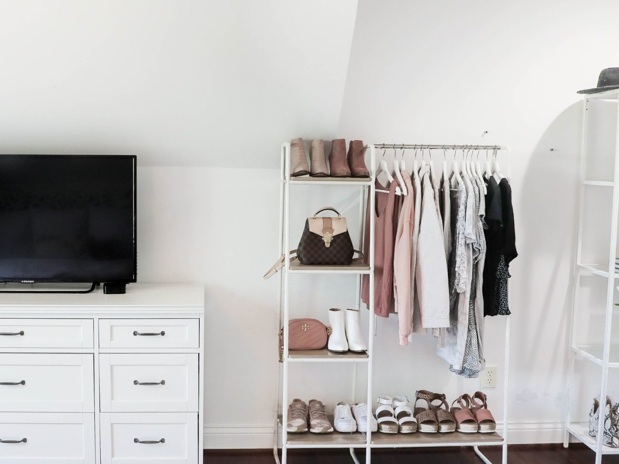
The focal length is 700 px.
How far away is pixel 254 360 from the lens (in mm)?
3264

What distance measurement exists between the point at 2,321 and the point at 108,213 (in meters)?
0.63

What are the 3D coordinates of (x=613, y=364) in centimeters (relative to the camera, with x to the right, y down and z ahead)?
(131, 58, 321)

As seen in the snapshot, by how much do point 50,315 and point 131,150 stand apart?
0.82m

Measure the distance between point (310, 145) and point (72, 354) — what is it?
129 cm

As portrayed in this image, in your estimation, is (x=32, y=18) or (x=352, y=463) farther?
(x=352, y=463)

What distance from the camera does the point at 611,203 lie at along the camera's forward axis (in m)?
3.45

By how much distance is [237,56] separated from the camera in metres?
2.71

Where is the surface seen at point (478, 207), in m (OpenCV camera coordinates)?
(0.69, -0.10, 3.01)

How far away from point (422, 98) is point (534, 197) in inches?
27.8

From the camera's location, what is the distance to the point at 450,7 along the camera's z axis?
10.7ft

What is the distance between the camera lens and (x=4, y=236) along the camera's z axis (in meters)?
2.91

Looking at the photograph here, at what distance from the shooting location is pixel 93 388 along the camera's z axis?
2.71 metres

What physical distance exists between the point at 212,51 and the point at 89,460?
1.69 m

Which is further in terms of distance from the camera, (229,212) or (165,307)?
(229,212)

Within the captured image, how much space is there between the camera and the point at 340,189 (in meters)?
3.22

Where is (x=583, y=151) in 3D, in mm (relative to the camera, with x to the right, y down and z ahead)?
(1245, -366, 3394)

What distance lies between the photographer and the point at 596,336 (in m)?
3.54

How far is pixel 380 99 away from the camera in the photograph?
3.23m

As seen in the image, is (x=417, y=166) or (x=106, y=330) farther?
(x=417, y=166)

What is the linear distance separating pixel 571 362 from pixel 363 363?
102 centimetres
